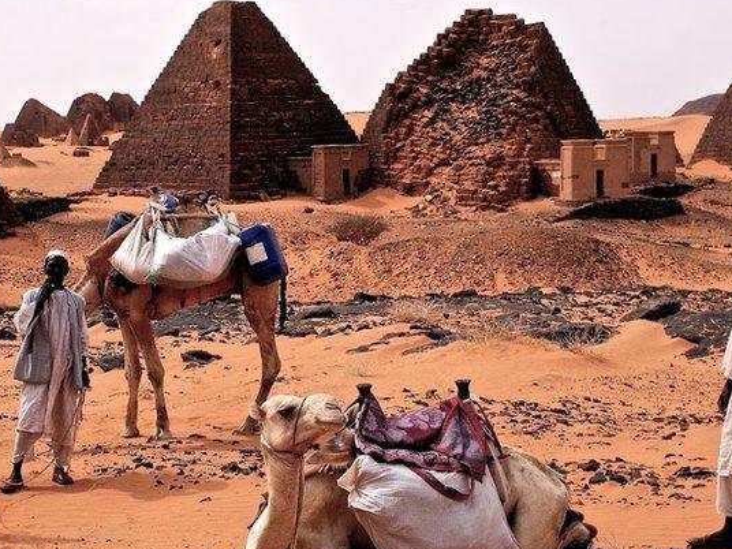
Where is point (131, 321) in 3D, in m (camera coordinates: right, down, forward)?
(-1.84, 0.37, 11.50)

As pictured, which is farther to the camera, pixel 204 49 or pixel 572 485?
pixel 204 49

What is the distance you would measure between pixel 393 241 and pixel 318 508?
2029 centimetres

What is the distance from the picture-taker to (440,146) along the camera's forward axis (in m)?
37.2

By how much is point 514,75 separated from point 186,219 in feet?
87.3

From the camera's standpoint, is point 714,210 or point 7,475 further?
point 714,210

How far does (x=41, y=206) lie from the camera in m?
34.4

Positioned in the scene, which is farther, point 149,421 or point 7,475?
point 149,421

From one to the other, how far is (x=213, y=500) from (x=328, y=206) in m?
26.9

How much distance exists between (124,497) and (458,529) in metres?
3.33

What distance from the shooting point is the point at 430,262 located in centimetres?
2547

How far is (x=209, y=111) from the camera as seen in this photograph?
37.5 meters

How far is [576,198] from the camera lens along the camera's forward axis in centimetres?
3325

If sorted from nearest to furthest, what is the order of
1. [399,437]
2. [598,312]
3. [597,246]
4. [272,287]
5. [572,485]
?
[399,437]
[572,485]
[272,287]
[598,312]
[597,246]

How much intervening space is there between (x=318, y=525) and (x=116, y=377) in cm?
785

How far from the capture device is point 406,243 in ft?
87.3

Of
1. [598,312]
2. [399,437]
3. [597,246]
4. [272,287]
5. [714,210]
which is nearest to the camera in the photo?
[399,437]

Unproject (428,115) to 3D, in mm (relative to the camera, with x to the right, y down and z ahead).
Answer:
(1602, -4102, 37856)

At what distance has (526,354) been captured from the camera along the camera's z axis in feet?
46.9

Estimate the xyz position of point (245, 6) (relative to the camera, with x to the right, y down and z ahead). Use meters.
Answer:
(-3.15, -7.00, 38.35)

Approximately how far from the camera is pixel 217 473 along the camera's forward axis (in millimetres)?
10229

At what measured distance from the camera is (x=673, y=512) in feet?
29.2

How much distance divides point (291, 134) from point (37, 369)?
28.5m
